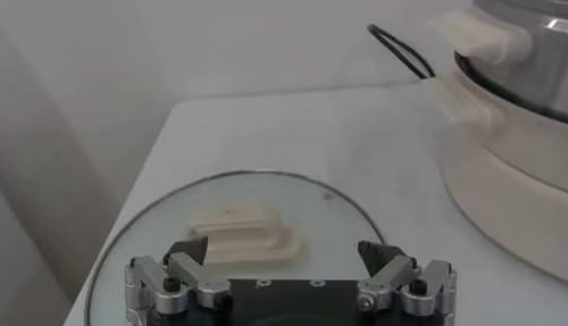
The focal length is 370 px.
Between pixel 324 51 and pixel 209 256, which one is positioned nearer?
pixel 209 256

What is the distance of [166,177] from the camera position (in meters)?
0.475

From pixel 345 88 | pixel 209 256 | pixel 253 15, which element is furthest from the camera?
pixel 345 88

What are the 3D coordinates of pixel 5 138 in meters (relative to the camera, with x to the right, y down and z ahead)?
(-0.516, -0.046, 0.657)

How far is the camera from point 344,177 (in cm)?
46.3

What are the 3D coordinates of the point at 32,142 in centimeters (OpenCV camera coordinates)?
(-46.8, -3.8, 66.5)

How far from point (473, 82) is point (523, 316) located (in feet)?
0.644

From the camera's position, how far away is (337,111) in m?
0.590

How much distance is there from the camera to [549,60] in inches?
10.44

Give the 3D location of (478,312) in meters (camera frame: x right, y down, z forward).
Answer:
(0.160, 0.123, 0.317)

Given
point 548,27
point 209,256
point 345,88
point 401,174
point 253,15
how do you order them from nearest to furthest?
point 548,27
point 209,256
point 401,174
point 253,15
point 345,88

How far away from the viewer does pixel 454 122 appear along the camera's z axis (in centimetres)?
31.6

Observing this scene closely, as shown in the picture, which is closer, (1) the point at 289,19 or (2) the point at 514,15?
(2) the point at 514,15

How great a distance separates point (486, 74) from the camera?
0.317 meters

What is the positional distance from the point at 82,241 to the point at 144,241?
0.538 m

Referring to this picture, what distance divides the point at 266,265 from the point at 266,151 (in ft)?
0.630

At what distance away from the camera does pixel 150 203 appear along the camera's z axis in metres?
0.429

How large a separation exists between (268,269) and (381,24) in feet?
1.405

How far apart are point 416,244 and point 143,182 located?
0.329 meters

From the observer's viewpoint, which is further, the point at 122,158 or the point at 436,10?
the point at 122,158

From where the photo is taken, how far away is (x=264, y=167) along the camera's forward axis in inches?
19.09

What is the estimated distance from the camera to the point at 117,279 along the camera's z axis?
0.349m

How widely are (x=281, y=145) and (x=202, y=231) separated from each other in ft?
0.726
